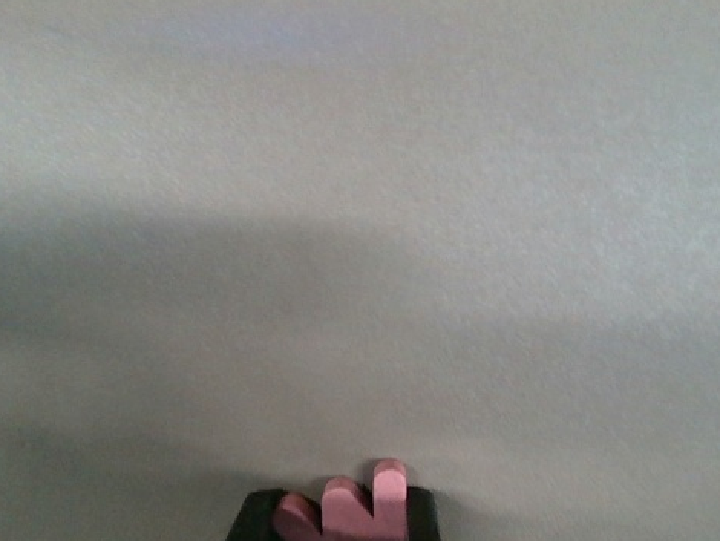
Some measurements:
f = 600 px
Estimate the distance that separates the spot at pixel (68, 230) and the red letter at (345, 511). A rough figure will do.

Roughly 10 centimeters in a straight line.

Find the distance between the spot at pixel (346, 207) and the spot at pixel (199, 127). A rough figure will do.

Estimated: 4 centimeters.

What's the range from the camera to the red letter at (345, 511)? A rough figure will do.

Somewhere near 15 centimeters.

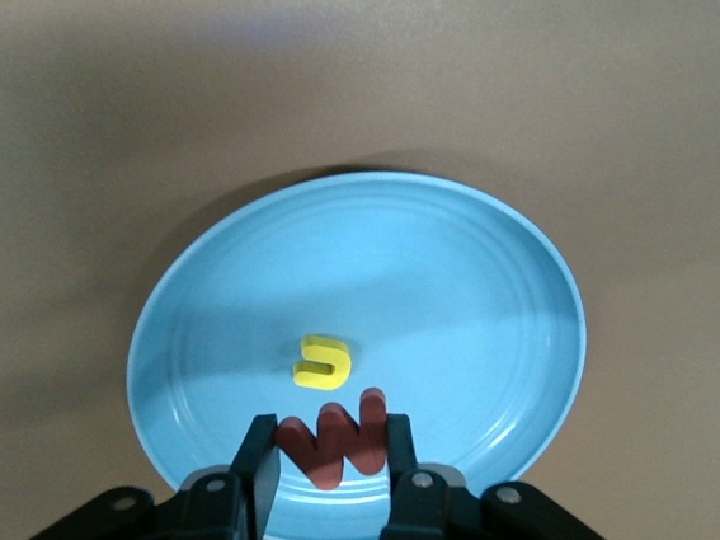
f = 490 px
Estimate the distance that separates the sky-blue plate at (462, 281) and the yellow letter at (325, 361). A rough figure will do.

Roughly 7 centimeters in a straight line.

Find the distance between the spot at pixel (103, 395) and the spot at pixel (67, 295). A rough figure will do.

Estimated: 5 centimeters.

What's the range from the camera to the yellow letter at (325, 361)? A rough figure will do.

Somewhere near 22 centimeters.

